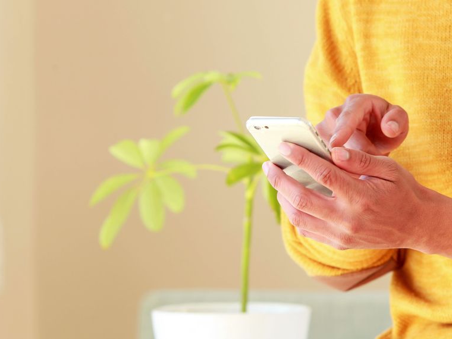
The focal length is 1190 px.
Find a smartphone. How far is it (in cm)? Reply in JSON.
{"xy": [291, 135], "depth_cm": 101.0}
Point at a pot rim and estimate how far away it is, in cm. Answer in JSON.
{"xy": [232, 308], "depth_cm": 154.6}
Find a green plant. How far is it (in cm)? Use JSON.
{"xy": [162, 173], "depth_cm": 159.8}
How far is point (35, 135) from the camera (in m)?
2.082
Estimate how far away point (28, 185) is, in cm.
205.4
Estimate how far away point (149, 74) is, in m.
2.116
